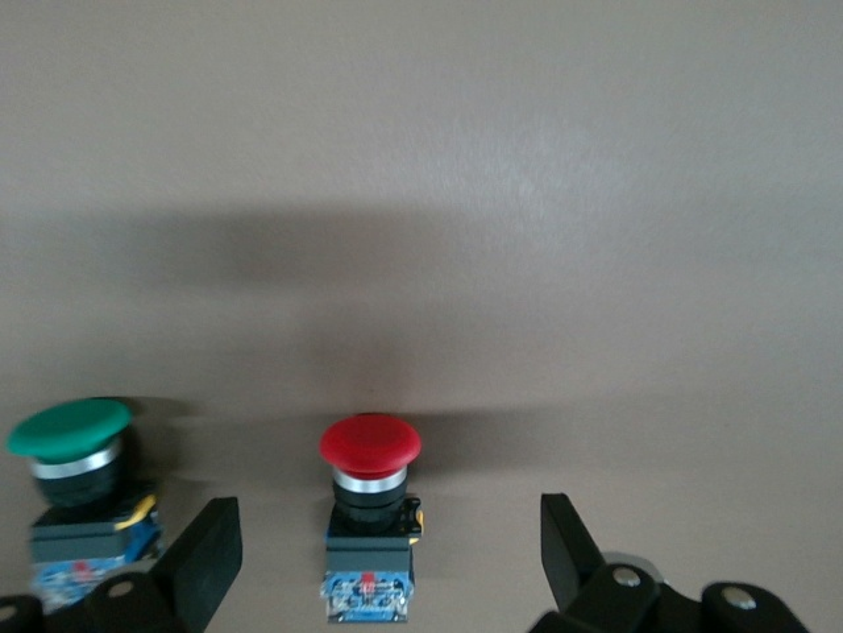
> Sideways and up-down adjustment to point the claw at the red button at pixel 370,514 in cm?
left by 0.9, down by 1.8
